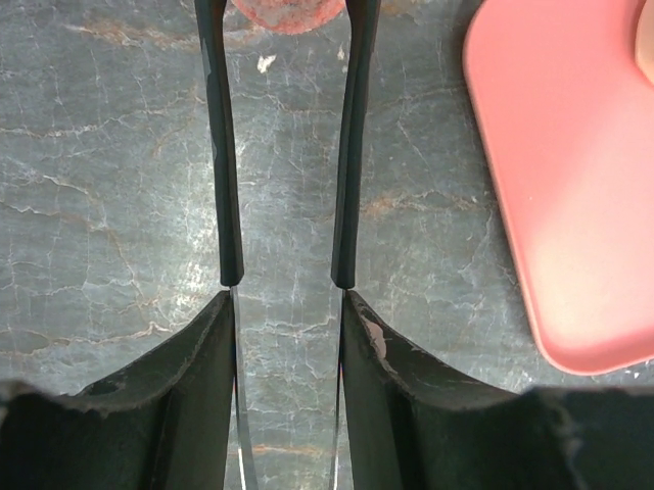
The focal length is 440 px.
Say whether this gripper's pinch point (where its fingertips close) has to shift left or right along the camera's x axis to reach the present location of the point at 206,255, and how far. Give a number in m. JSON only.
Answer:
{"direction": "left", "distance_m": 0.056}

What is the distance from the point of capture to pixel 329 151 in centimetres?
23.6

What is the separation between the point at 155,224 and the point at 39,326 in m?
0.101

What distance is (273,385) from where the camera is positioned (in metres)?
0.274

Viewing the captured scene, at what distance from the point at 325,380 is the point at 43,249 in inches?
7.27

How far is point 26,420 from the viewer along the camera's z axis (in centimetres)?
3.4

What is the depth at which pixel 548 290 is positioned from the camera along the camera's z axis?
0.263 m

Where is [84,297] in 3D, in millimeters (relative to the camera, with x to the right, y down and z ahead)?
(-144, 31, 251)

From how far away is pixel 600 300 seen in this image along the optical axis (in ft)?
0.874

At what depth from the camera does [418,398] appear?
6.4cm

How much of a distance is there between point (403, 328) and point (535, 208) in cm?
9.9

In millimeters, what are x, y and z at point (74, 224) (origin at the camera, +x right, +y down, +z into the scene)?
(-143, -12, 239)

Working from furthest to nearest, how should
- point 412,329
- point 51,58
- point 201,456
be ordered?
point 412,329, point 51,58, point 201,456

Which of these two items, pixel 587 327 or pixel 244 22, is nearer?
pixel 244 22

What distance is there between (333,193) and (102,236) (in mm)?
133

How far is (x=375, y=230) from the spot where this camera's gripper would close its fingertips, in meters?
0.112

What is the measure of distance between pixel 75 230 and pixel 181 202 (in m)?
0.064

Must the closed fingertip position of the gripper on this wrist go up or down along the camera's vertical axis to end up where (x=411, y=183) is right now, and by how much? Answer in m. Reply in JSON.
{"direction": "up", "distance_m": 0.052}

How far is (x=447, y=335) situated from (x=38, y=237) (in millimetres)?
246

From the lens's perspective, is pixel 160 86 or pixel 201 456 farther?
pixel 160 86

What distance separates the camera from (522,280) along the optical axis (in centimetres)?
24.9

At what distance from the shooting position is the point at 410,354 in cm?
9.4

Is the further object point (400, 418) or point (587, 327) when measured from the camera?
point (587, 327)

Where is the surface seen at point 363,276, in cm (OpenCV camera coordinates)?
(2.0, 1.8, 25.7)

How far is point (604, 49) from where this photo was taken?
0.227m

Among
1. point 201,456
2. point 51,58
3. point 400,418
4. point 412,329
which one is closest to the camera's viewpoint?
point 400,418

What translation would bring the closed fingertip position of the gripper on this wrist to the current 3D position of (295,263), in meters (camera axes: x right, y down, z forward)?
(-0.005, -0.008, 0.104)
